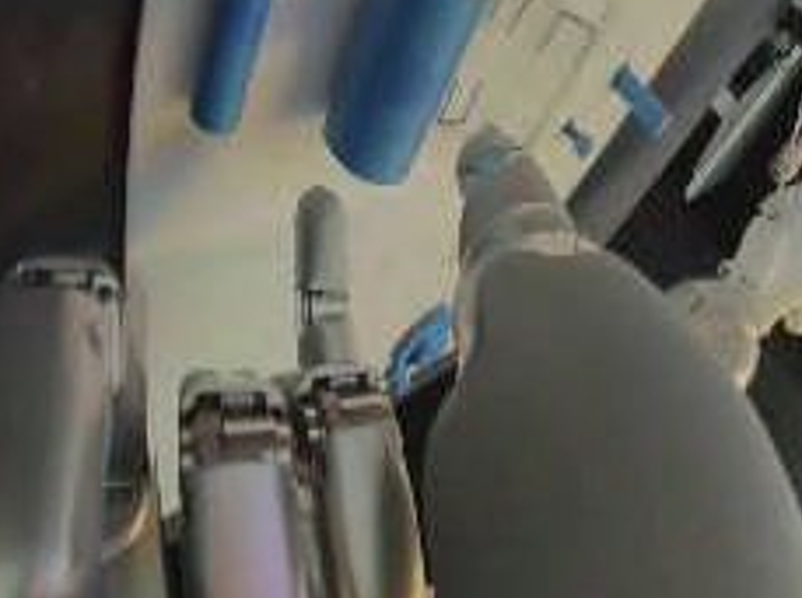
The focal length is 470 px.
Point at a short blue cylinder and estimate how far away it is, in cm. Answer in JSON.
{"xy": [418, 12], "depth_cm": 11.3}
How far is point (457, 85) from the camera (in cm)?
17.2
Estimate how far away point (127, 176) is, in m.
0.115
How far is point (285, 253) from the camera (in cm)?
18.9
